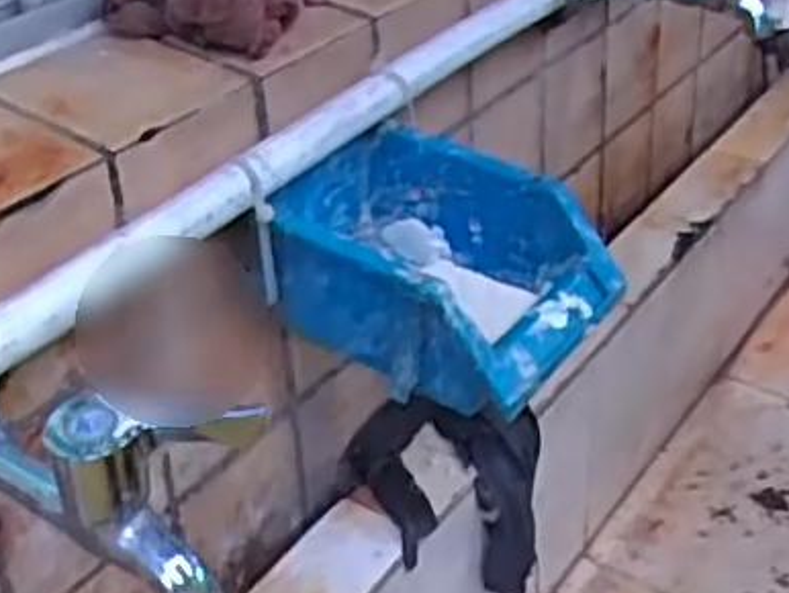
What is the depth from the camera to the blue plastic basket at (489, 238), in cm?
62.2
